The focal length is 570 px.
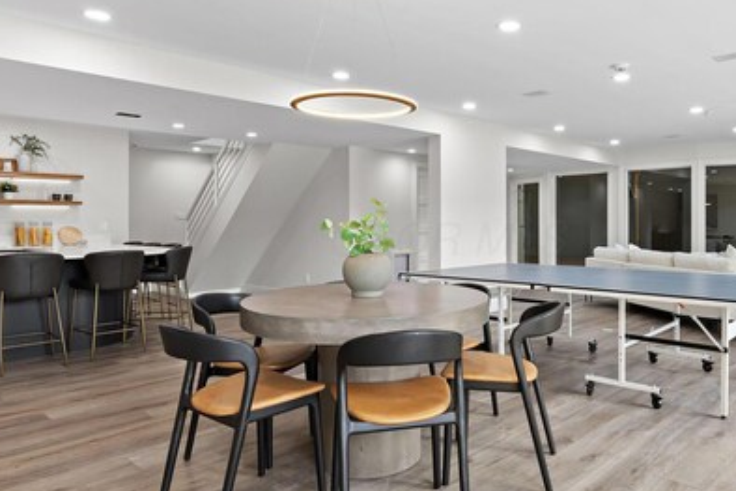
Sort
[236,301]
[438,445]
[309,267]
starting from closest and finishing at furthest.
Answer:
[438,445] → [236,301] → [309,267]

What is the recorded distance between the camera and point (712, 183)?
907 centimetres

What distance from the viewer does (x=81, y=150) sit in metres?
7.93

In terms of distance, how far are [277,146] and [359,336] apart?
6221mm

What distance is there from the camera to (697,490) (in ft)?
7.79

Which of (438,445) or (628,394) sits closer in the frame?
(438,445)

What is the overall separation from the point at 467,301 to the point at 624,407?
1558 mm

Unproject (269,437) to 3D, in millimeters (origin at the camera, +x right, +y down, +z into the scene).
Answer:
(-449, 918, 2837)

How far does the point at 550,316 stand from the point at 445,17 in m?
2.22

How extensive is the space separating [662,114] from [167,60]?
5539 mm

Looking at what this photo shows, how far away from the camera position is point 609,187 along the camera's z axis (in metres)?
10.3

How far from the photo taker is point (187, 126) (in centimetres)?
665

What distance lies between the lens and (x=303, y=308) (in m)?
2.58

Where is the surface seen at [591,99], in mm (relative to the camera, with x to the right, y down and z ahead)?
(2465, -1606, 5988)

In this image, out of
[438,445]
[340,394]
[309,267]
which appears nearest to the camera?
[340,394]

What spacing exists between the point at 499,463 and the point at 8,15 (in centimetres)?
413

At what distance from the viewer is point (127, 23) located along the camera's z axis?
4.14 meters

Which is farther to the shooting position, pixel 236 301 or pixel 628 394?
pixel 628 394

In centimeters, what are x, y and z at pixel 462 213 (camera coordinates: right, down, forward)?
(120, -40, 701)

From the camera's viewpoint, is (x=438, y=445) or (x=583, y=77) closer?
(x=438, y=445)

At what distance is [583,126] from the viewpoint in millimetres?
7548

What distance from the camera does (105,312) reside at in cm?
589

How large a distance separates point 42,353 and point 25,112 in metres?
2.39
